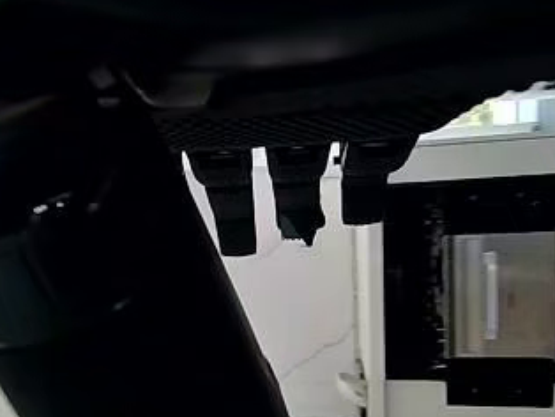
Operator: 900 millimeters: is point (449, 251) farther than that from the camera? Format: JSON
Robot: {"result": true}
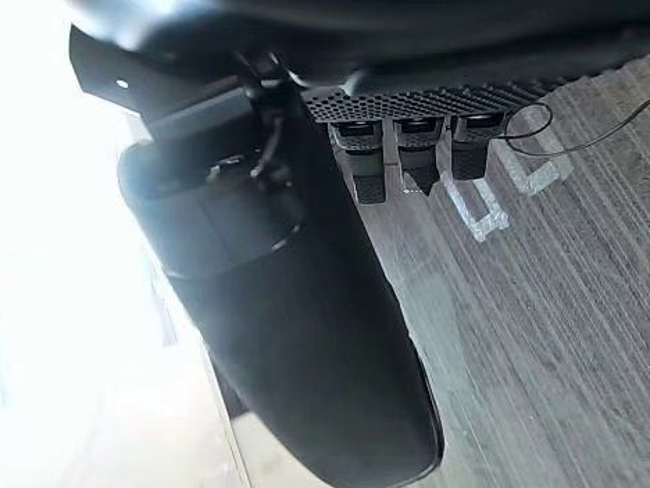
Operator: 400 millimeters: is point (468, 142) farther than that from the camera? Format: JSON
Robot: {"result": false}
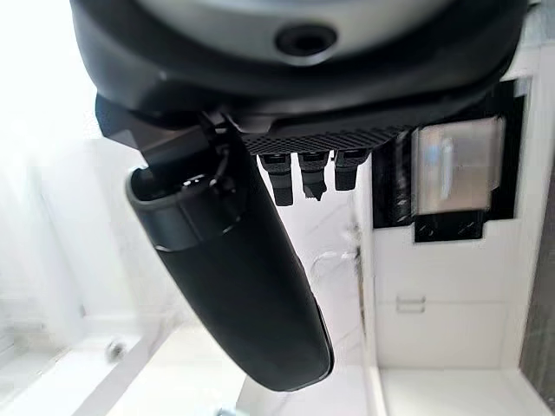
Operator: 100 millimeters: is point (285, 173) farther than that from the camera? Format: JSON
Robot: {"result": true}
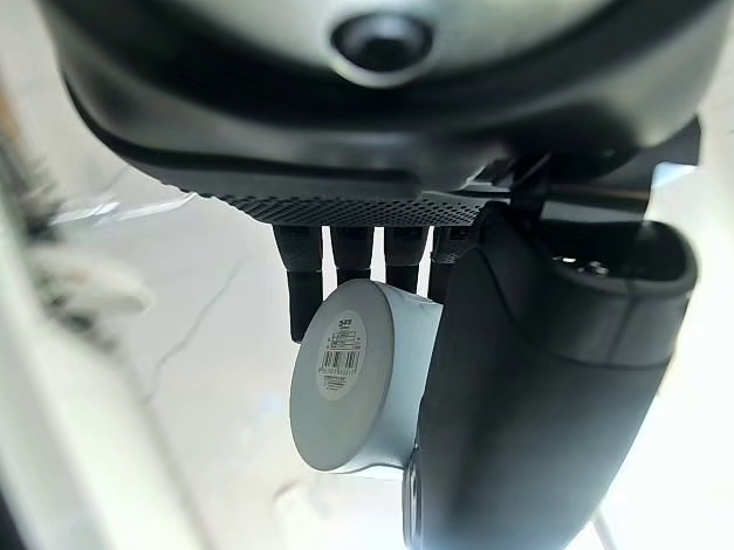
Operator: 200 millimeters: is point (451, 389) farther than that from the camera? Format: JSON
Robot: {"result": false}
